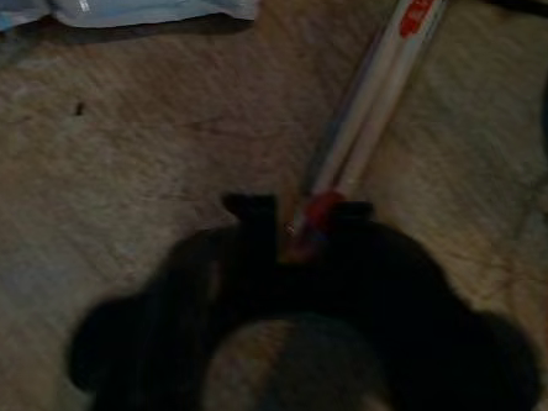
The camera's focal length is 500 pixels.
The distance from the camera to point [440, 210] comes out to 129 mm.
The range from the camera to point [510, 133] is 135 mm.
Along the camera's viewing axis, point [441, 127] is 135 mm out.
The image puts point [531, 195] at a depth of 131 mm.
Measured in 3D, the distance from point [510, 133] to point [31, 68] is 129 mm.
Relative to the camera, point [31, 68] sits at a depth of 132 mm.
From the look of it, point [430, 38] is 139 mm from the camera.
